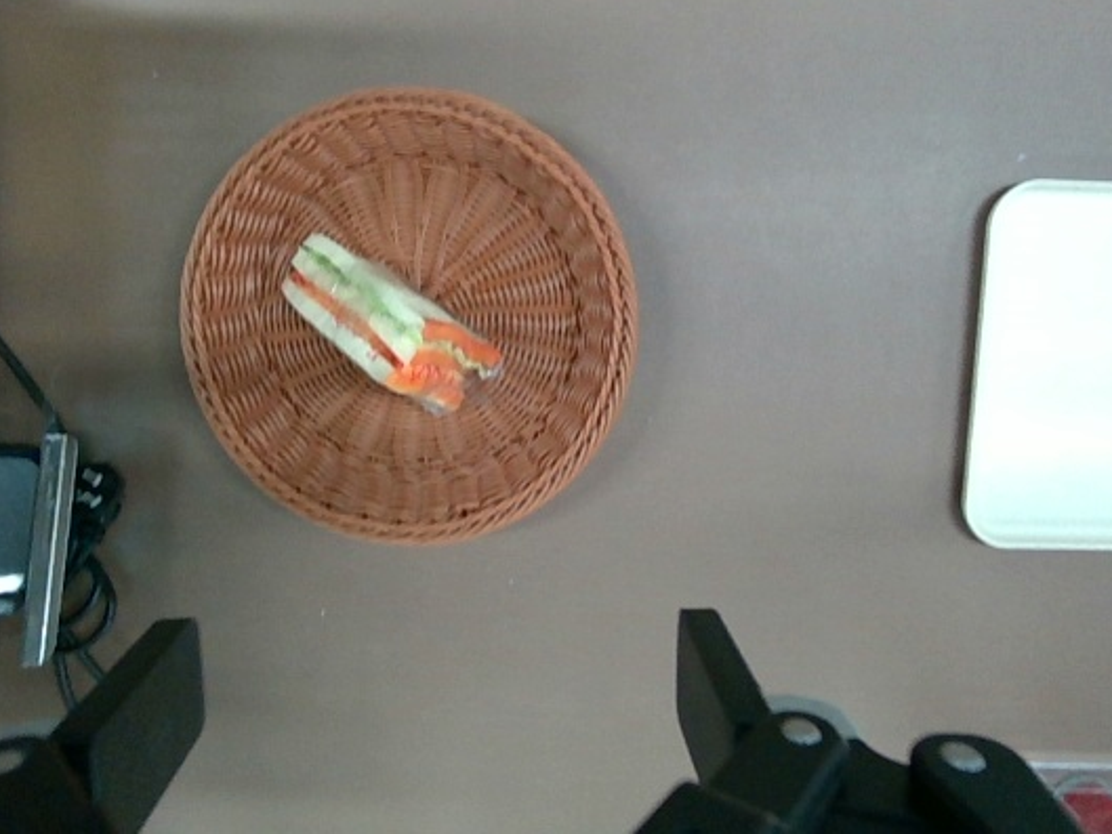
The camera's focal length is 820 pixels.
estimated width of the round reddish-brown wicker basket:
292 mm.
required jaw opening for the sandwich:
54 mm.
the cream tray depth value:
583 mm.
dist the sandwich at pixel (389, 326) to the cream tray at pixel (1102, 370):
502 mm.
